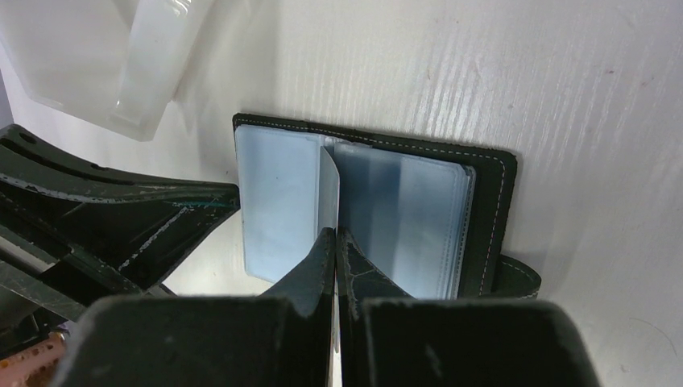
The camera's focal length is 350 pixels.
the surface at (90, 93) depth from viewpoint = 219 mm.
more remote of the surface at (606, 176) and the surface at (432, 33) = The surface at (432, 33).
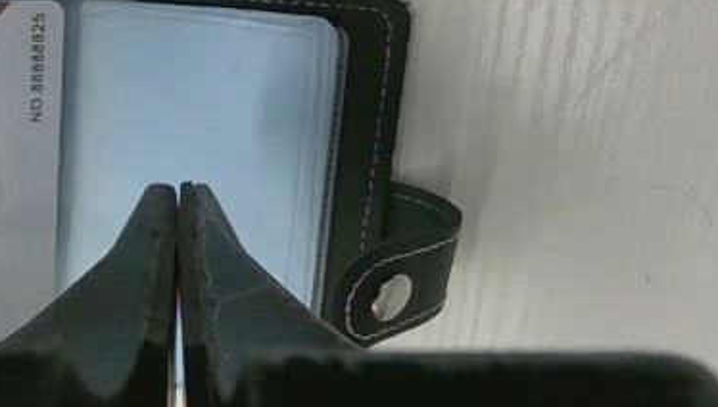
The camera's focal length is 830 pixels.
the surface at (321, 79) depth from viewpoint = 173 mm.
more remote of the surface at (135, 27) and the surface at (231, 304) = The surface at (135, 27).
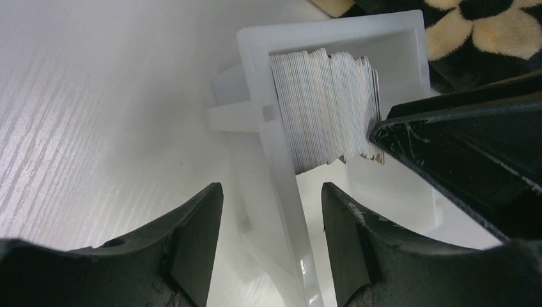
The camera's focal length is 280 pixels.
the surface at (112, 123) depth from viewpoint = 154 mm.
